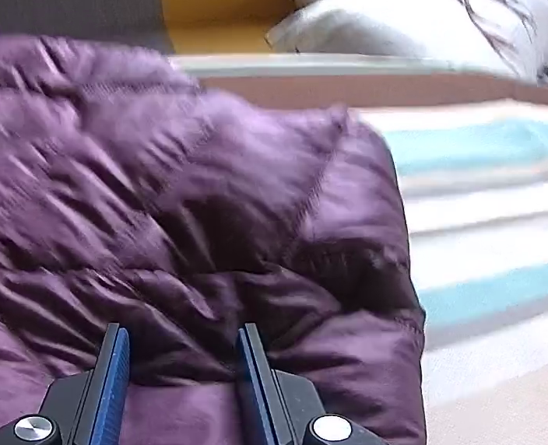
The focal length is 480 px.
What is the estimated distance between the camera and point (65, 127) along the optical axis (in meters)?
0.19

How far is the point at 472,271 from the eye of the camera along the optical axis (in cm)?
19.2

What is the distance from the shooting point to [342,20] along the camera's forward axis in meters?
0.57

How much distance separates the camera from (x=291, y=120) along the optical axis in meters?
0.20

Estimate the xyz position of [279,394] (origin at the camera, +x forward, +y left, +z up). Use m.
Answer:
(0.097, -0.002, -0.036)

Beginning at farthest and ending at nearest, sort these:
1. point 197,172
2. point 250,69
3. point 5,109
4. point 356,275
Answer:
1. point 250,69
2. point 5,109
3. point 197,172
4. point 356,275

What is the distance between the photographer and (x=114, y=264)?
0.447 feet

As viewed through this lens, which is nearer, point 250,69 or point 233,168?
point 233,168

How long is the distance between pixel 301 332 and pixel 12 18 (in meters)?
0.92

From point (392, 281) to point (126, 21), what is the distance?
87.2cm

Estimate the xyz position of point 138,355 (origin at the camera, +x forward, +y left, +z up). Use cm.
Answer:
(12.3, 3.6, -3.6)

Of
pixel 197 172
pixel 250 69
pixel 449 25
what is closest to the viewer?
pixel 197 172

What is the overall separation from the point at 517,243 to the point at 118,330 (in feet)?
0.60

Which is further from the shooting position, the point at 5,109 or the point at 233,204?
the point at 5,109

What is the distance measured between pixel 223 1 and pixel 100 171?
83.5cm

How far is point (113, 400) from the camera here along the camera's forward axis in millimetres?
95

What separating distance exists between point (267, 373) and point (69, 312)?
6.2 cm

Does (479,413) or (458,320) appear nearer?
(479,413)

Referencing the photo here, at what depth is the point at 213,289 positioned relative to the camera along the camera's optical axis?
136mm

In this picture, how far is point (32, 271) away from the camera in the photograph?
132 mm

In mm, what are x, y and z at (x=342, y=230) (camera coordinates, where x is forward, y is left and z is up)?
(148, -21, -2)

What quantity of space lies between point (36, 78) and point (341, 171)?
0.16 meters

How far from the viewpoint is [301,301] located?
0.439 feet
